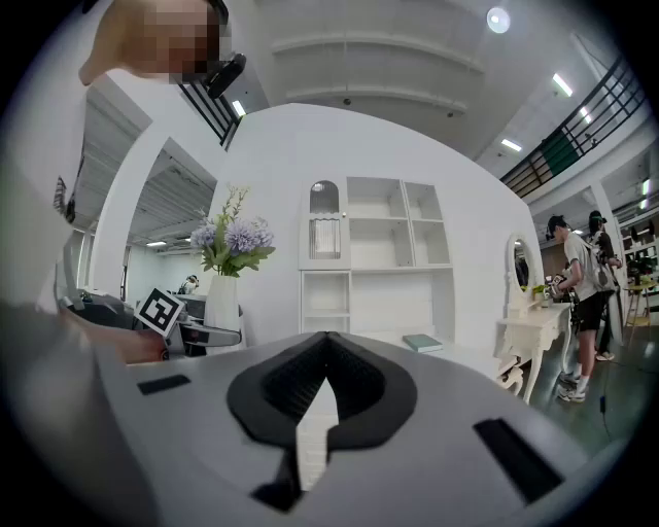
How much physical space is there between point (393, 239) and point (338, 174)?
2.040ft

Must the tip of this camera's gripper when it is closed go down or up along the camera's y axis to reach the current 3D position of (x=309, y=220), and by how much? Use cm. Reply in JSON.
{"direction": "up", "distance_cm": 28.3}

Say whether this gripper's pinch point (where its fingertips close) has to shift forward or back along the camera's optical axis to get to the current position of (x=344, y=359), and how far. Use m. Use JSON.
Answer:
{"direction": "back", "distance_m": 0.021}

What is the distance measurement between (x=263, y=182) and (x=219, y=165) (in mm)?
827

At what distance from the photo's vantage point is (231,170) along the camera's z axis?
144.3cm

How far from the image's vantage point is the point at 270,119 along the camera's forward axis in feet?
5.22

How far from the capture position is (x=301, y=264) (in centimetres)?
85.5

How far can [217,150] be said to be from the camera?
141.7 centimetres

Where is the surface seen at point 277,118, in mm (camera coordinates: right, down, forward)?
(-694, -1861, 1581)

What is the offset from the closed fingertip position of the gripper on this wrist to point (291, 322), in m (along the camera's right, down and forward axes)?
(-0.279, 0.419, 0.995)

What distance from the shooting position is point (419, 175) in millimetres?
1255

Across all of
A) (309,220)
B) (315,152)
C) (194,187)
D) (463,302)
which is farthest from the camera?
(194,187)

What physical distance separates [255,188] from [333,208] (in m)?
0.92

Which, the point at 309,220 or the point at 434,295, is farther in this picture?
the point at 434,295

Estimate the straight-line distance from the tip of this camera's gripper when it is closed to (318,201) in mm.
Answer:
919

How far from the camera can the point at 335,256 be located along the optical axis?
86.2 centimetres

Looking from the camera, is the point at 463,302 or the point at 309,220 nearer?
the point at 309,220

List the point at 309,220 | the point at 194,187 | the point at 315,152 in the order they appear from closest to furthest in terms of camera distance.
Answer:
the point at 309,220, the point at 315,152, the point at 194,187

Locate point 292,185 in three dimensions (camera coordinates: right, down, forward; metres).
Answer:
(-0.334, -0.666, 1.307)

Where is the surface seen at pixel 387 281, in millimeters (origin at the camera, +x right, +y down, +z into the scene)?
(427, 162, 1110)

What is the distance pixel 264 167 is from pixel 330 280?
1316 millimetres

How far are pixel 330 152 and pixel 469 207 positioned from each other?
1461mm

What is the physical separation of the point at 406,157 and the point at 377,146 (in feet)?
1.02

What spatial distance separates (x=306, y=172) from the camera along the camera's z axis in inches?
52.18

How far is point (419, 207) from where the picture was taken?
1192 millimetres

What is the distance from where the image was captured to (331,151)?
1.36 meters

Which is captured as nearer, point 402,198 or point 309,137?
point 402,198
